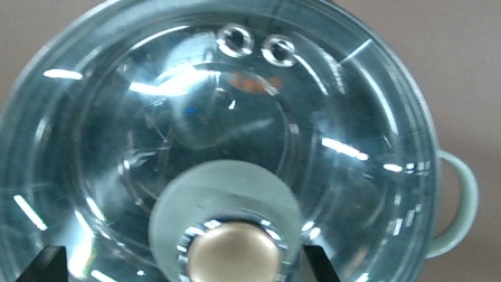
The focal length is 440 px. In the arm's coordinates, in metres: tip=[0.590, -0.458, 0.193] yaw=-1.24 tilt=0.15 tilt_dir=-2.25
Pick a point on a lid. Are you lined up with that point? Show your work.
Lid: at (221, 69)
Going straight down, the gripper lands at: (184, 250)
Gap right in the picture ≈ 0.025 m
Gap up in the picture ≈ 0.056 m
Picture right, in the arm's axes = (cos(yaw), sin(yaw)) = (cos(-1.24), sin(-1.24)) = (0.325, -0.946)
Picture up, in the arm's axes = (-sin(yaw), cos(yaw)) = (0.946, 0.325)
Move = gap right × picture right + gap up × picture up = 0.025 × (0.325, -0.946) + 0.056 × (0.946, 0.325) = (0.061, -0.005) m
New position = tip + move = (0.590, -0.458) + (0.061, -0.005) = (0.651, -0.463) m
Distance to move = √(0.061² + (-0.005)²) = 0.061 m
Lined up (within 0.02 m)? 0.061 ≥ 0.02, so no
